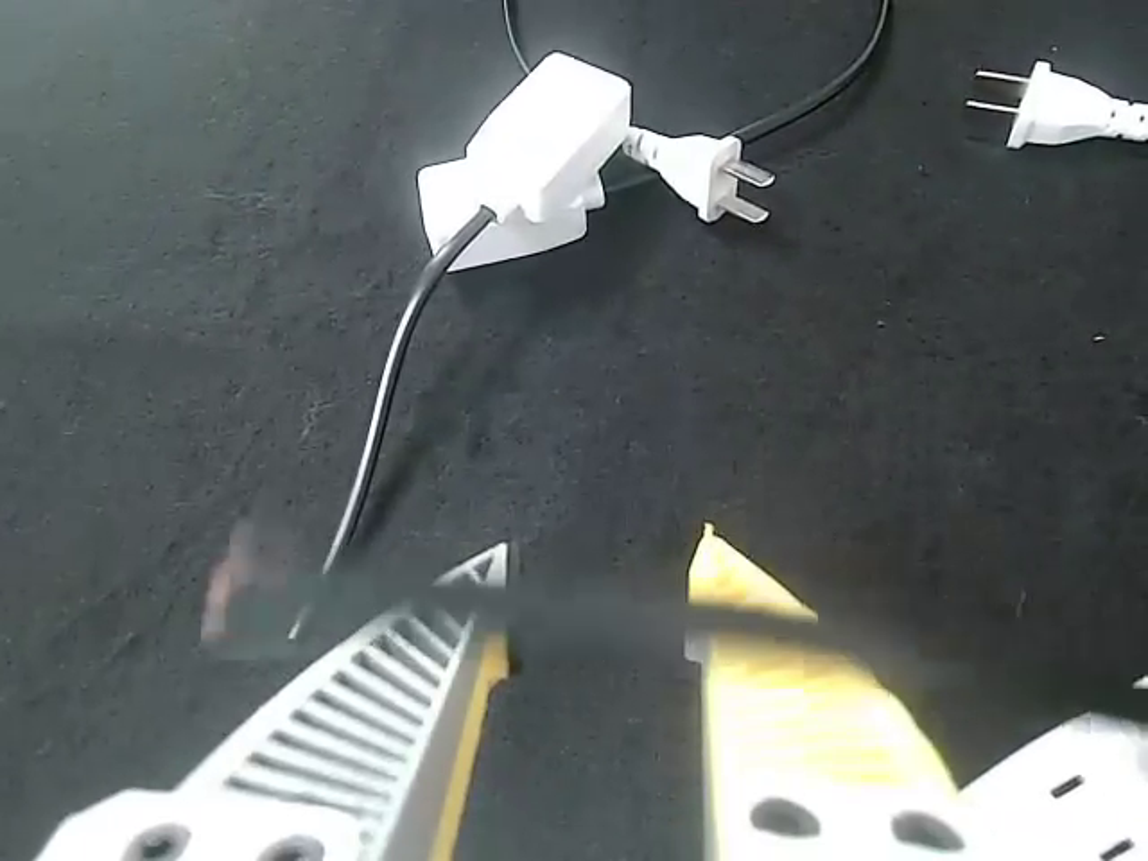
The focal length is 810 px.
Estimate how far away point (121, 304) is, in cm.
31.0
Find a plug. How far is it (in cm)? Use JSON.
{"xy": [704, 169], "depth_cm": 25.3}
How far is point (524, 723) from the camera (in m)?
0.206
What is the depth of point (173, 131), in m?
0.349
